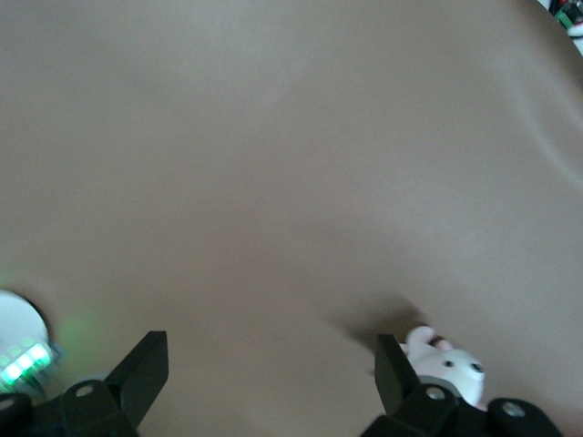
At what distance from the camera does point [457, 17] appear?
Close to 49.3 cm.
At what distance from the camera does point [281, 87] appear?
Close to 52.5 cm.
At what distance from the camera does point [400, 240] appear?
Close to 58.3 cm.
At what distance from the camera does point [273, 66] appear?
Close to 51.8 cm.
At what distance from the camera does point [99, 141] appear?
Close to 55.6 cm.
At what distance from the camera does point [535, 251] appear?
Close to 58.3 cm.
